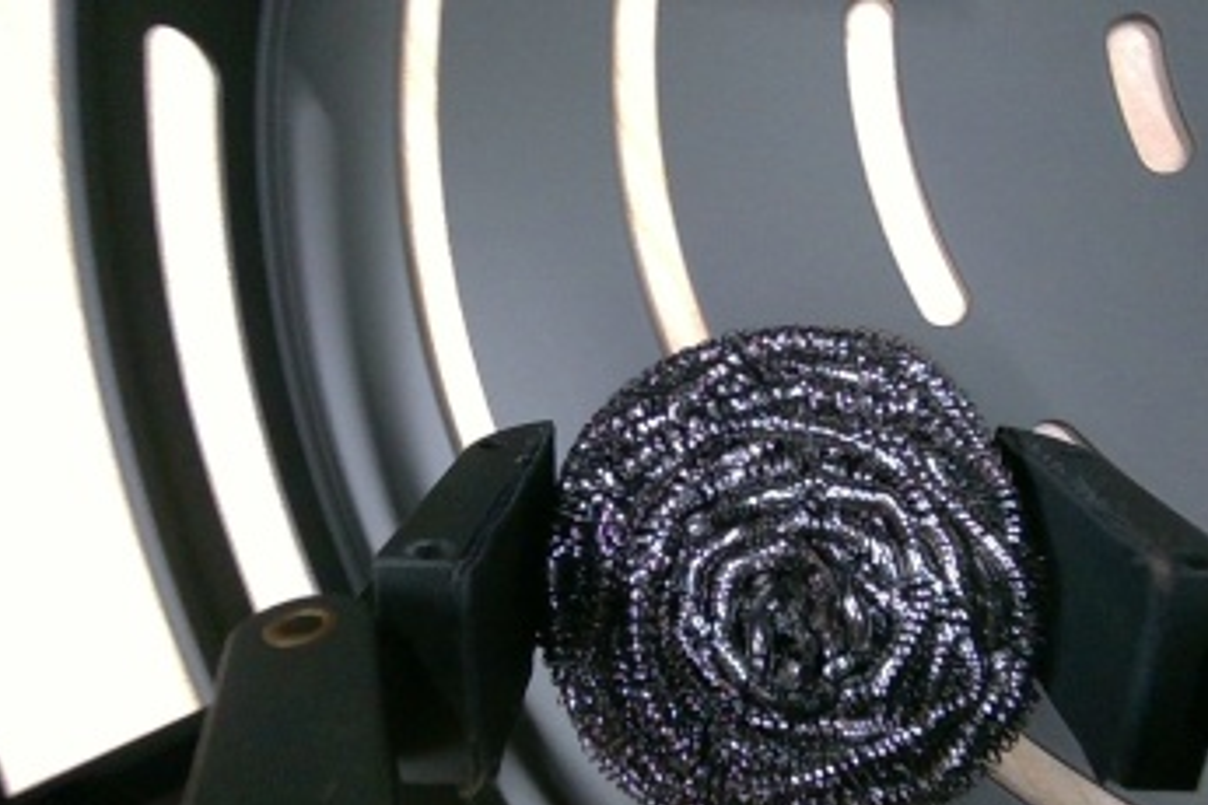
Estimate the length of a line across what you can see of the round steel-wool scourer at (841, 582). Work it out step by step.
True span ≈ 4.7 cm
Edges: (551, 582), (1041, 582)
Span in the image = 1041 - 551 = 490 px
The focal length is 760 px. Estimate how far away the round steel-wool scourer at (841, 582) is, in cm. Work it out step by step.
Distance = focal length × true span / span in the image = 760 × 4.7 / 490 = 7.3 cm
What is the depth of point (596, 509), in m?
0.075
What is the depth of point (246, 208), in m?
0.138
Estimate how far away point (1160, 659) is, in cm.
6.4
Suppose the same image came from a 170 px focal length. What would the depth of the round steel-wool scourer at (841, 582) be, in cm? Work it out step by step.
Distance = focal length × true span / span in the image = 170 × 4.7 / 490 = 1.6 cm
